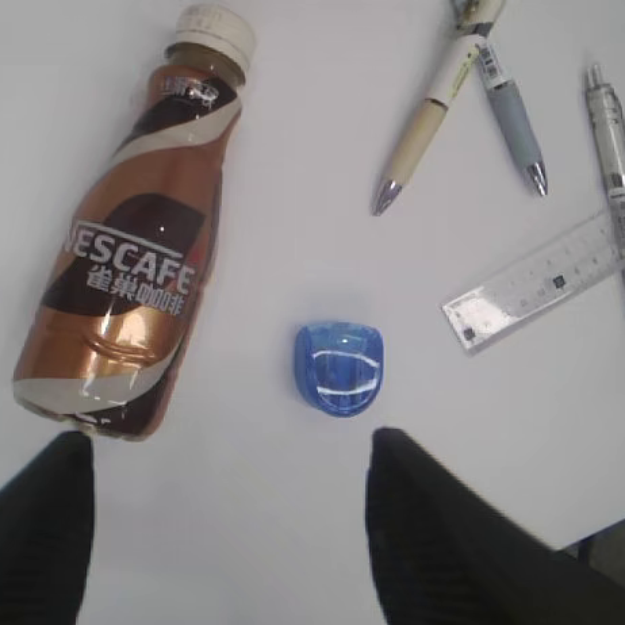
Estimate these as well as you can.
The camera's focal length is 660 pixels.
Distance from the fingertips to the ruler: 11 inches.
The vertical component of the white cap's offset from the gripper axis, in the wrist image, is 3 inches up.
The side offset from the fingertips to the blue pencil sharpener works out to 2 inches to the right.
